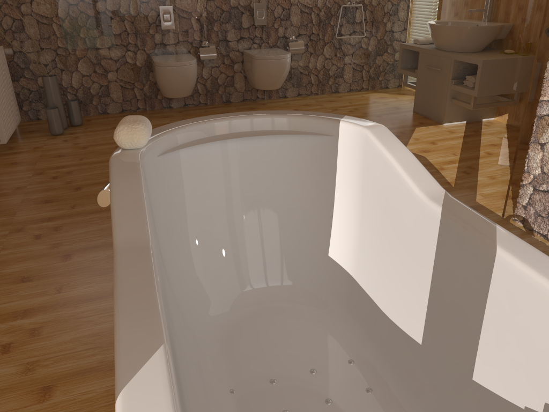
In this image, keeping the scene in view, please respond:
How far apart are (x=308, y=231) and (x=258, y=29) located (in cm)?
338

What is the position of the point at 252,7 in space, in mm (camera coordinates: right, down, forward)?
(-206, -1888, 4519)

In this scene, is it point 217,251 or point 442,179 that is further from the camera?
point 442,179

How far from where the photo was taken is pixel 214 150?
1.67 meters

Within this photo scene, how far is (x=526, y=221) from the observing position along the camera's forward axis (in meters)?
2.29

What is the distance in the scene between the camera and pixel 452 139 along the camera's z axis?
362 cm

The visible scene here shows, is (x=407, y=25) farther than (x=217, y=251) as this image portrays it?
Yes

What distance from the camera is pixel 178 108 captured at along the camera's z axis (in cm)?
469

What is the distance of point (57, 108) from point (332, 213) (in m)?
3.03

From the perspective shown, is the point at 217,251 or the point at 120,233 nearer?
the point at 120,233

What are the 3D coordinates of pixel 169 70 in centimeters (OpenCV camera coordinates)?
(-90, -115, 405)

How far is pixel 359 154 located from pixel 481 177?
1.69 m

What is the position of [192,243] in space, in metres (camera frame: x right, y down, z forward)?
(-0.29, 0.13, 1.65)

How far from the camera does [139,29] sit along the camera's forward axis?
4305 millimetres

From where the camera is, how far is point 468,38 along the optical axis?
3.71 metres

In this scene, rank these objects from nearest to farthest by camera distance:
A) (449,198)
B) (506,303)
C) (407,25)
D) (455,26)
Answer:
(506,303) < (449,198) < (455,26) < (407,25)

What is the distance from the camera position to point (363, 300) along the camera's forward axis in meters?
1.58

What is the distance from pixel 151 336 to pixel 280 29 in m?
4.36

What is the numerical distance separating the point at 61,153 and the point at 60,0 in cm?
147

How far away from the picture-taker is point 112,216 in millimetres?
1144

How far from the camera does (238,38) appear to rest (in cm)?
460

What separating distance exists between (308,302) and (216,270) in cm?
35

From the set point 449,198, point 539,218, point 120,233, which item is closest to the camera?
point 120,233
